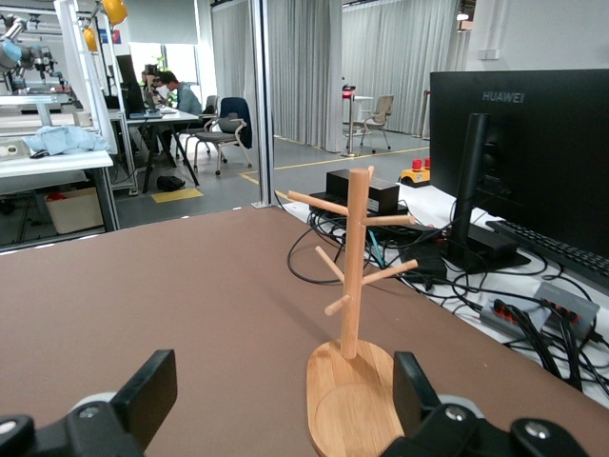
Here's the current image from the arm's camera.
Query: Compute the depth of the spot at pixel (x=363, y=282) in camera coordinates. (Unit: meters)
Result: Approx. 0.50 m
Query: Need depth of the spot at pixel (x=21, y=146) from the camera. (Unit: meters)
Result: Approx. 1.87 m
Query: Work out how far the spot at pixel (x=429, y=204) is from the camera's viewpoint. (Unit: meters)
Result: Approx. 1.25 m
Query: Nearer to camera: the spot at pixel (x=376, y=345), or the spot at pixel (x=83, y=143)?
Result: The spot at pixel (x=376, y=345)
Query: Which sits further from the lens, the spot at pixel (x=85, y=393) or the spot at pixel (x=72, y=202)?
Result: The spot at pixel (x=72, y=202)
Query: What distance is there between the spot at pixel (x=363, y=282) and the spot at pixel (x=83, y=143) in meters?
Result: Approx. 2.10 m
